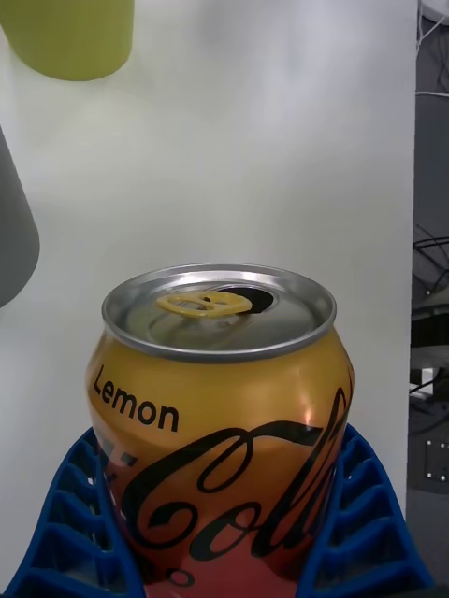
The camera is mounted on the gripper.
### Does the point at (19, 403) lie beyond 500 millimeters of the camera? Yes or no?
No.

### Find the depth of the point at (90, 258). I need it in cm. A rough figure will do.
40

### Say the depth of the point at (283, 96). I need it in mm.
540

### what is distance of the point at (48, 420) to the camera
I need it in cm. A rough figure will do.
34

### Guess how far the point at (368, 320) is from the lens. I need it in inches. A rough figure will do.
18

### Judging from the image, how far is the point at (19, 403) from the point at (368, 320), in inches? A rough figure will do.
15

